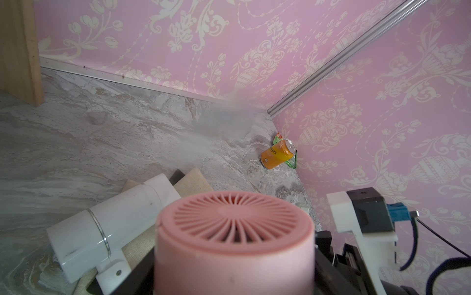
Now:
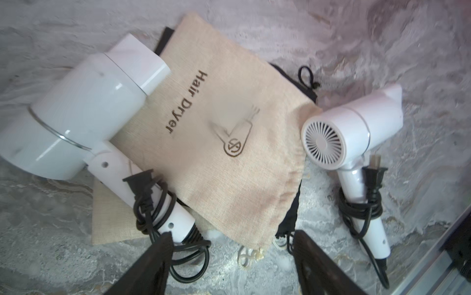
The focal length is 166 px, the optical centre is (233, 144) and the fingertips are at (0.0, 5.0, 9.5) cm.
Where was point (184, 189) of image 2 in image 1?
out of view
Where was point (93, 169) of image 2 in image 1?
[107, 276]
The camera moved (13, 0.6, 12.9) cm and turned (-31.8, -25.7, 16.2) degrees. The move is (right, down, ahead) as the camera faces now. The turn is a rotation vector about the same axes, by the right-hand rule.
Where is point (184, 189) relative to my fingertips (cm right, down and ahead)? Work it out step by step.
Match in image 1: out of view, so can't triangulate
Depth ~ 20.7 cm
Right of the camera ~ -6.1 cm
Down from the camera ~ 5.2 cm
From the fingertips = (right, down, depth) - fingertips = (-6.1, 5.2, 20.7) - (0.0, 5.0, 9.5) = (-6.1, 0.2, 11.2) cm
Is that point where the fingertips would close? no
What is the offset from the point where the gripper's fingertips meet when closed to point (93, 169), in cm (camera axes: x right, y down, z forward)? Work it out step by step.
Match in image 1: (107, 276)
Lens distortion: small
Without the rotation = (107, 276) rotated by (31.8, 25.7, -16.2) degrees = (230, 165)
Disparity in x = 230 - 93 = 137 px
Pixels from centre = 230 - 233 = -3 px
Depth = (focal length * move right - pixels from centre * move ahead) / disparity = (166 * 13 - (-3) * 12.9) / 137 = (2158 - (-38.7)) / 137 = 2196.7 / 137 = 16.0 cm
Right of the camera ~ -13.6 cm
Down from the camera ~ 2.2 cm
From the fingertips = (right, down, depth) - fingertips = (-13.6, 2.2, 16.0) - (0.0, 5.0, 9.5) = (-13.6, -2.8, 6.5) cm
Is that point where the fingertips would close? no
